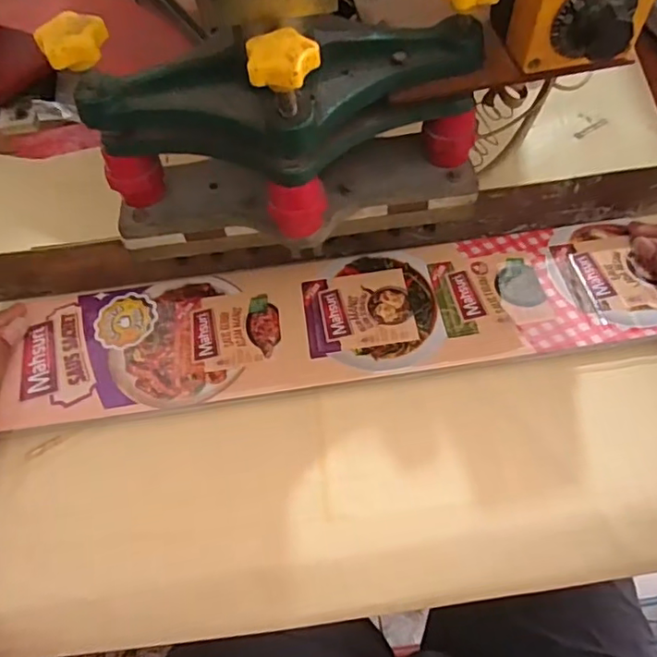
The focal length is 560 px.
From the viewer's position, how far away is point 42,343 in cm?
46.9

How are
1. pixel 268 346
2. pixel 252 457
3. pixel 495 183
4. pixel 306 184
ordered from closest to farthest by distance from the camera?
pixel 306 184 → pixel 252 457 → pixel 268 346 → pixel 495 183

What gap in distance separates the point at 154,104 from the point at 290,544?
0.297m

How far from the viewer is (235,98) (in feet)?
1.085

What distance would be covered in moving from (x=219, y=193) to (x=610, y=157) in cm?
37.1

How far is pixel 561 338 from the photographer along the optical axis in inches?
17.00

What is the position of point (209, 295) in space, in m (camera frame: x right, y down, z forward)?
(-0.103, -0.029, 0.484)

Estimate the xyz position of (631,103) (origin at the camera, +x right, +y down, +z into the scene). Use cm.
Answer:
(29.7, -22.1, 54.4)

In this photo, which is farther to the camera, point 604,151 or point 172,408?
point 604,151

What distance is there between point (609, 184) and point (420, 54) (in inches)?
9.01

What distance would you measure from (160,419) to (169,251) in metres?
0.128

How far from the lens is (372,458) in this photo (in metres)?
0.407

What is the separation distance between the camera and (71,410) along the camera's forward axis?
1.418ft

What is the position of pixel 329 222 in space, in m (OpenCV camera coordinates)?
(0.001, -0.074, 0.389)

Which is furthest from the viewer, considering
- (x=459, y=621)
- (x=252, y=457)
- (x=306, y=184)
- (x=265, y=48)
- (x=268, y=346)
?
(x=459, y=621)

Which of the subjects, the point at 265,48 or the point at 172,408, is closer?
the point at 265,48

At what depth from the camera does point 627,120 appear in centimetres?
54.3

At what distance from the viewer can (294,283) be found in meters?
0.483

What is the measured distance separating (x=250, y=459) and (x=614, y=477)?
10.17 inches

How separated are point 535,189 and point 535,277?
7.3 centimetres

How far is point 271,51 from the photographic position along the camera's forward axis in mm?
275

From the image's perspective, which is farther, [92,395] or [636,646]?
[636,646]

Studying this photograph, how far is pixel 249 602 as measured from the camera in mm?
381
